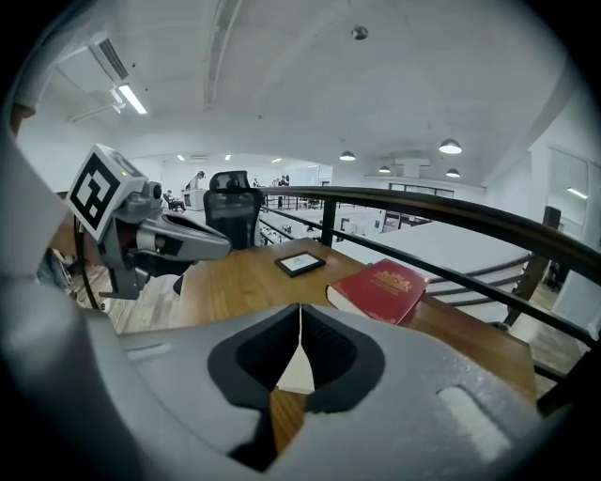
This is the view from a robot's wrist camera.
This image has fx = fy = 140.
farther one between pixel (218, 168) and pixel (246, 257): Pixel (218, 168).
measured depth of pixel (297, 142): 374 cm.
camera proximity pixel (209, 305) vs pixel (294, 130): Pixel (209, 305).
